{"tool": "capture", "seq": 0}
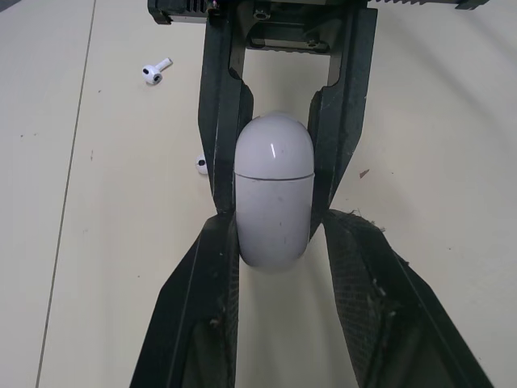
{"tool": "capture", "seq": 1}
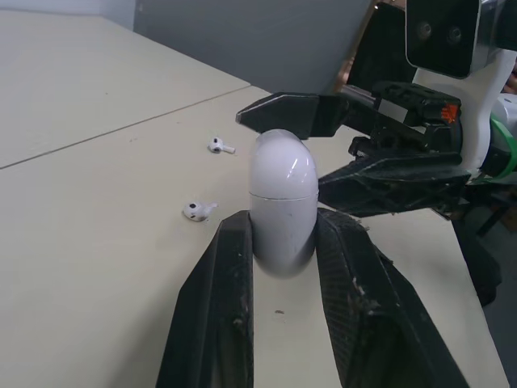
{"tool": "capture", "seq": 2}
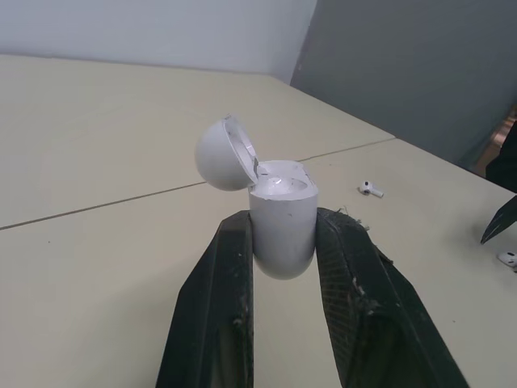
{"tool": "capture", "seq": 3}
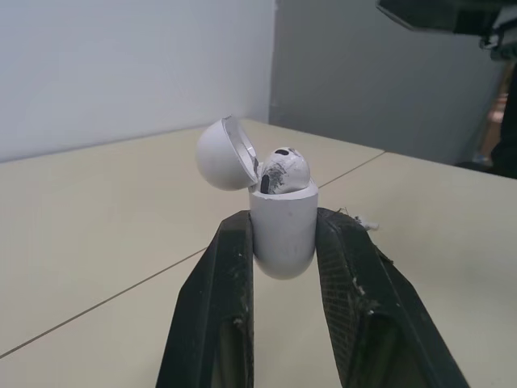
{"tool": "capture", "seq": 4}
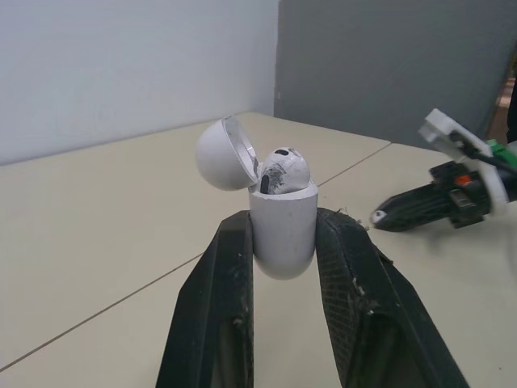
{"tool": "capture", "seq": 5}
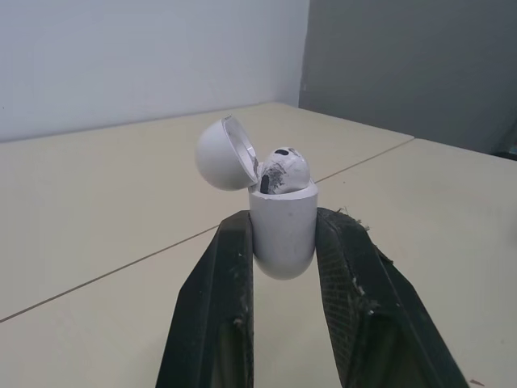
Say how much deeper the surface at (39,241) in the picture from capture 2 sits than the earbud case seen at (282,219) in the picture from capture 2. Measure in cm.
11.9

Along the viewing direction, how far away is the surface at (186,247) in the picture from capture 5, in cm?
28.2

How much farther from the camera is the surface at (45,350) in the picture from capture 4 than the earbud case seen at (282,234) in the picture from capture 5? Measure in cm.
12.3

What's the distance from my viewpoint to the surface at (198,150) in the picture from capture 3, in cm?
9.3

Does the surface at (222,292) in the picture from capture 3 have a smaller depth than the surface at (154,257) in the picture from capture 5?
Yes

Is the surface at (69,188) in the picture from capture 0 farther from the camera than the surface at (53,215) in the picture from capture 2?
Yes

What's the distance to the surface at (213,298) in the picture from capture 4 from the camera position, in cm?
6.1

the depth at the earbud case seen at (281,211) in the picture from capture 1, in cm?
8.3

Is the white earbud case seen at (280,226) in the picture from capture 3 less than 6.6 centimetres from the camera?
No

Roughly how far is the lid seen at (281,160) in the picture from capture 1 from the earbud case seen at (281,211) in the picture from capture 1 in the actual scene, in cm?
1.4

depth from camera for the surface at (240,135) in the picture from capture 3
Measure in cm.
9.3

